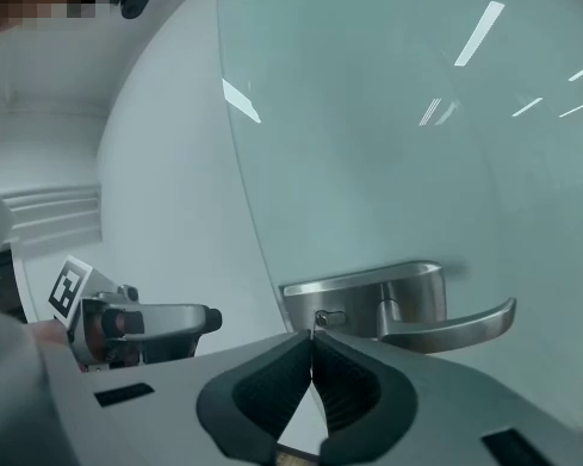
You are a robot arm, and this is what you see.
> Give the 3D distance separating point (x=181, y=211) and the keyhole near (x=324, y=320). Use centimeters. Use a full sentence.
Going straight from point (x=181, y=211) to the keyhole near (x=324, y=320) covers 27.6 centimeters.
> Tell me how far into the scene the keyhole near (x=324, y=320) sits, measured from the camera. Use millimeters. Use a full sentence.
Looking through the camera, the keyhole near (x=324, y=320) is about 174 millimeters away.
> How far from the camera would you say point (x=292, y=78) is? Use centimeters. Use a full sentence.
The range from the camera to point (x=292, y=78) is 18.6 centimeters.
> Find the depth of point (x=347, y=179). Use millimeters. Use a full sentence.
Measured from the camera, point (x=347, y=179) is 173 millimeters away.
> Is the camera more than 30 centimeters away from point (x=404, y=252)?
No.
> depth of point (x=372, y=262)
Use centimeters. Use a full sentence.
Point (x=372, y=262) sits 17.1 centimeters from the camera.
